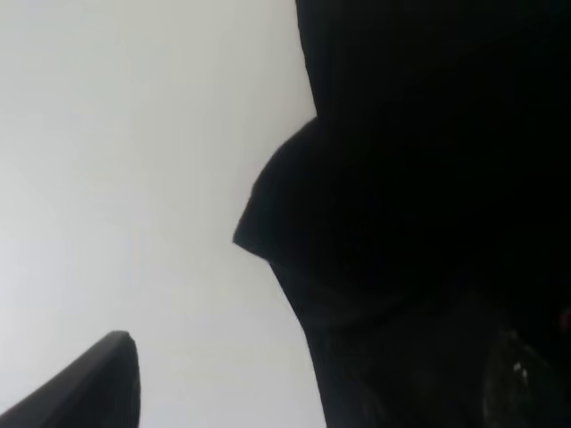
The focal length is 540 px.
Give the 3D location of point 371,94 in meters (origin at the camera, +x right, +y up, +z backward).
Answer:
(0.028, 0.038, -0.178)

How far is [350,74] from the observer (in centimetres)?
17.7

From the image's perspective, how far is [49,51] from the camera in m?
0.164

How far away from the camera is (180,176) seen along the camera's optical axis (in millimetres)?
177

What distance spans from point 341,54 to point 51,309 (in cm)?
12.8

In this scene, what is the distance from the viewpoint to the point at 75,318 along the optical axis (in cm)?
18.5

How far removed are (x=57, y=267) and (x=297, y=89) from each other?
0.322 ft

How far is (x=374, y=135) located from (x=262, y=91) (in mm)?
39

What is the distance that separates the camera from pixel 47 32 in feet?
0.534

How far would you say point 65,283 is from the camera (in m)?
0.182

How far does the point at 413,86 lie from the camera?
176 millimetres

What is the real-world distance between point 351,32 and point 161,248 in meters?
0.094

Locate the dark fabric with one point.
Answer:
(419, 224)

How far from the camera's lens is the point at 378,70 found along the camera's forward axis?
0.176 meters

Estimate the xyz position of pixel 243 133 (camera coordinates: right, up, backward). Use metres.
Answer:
(-0.013, 0.025, -0.176)
